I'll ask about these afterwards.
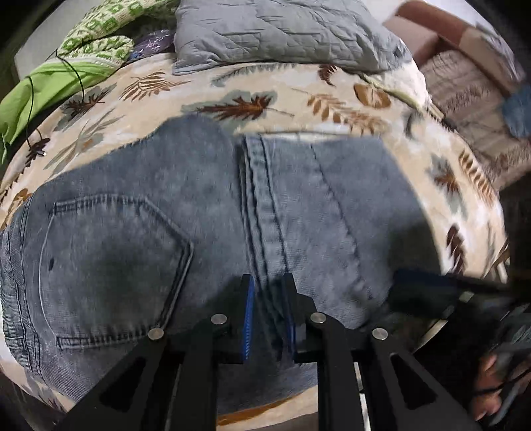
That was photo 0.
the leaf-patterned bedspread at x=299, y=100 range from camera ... 28.2 cm
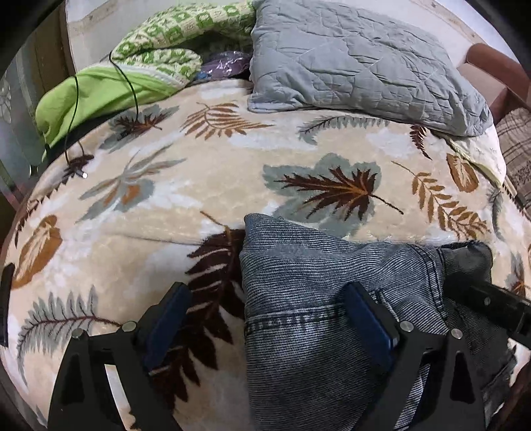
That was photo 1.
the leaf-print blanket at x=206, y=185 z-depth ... 20.3 cm
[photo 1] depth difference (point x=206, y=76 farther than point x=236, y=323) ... 26.8 cm
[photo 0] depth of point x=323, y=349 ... 6.4 cm
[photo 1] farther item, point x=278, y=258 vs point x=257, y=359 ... point x=278, y=258
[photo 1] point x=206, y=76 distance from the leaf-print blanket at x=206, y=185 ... 39.9 cm
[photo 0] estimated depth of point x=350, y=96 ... 32.1 cm
